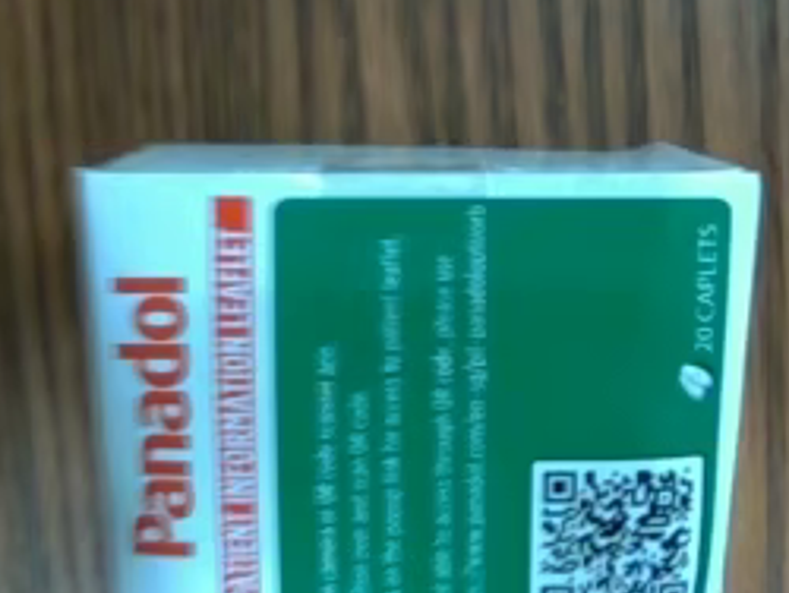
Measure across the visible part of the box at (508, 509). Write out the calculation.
Physical span ≈ 4.9 cm
Opposite edges: (106, 506), (728, 511)
Apparent span = √((728 − 106)² + (511 − 506)²) = 622 px
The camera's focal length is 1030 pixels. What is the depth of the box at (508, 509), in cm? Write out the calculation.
Distance from the camera = focal length × physical span / apparent span = 1030 × 4.9 / 622 = 8.1 cm
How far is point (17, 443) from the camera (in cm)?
10.3
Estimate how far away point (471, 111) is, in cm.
10.0
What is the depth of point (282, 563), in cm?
7.9
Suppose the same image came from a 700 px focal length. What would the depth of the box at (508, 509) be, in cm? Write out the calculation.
Distance from the camera = focal length × physical span / apparent span = 700 × 4.9 / 622 = 5.5 cm
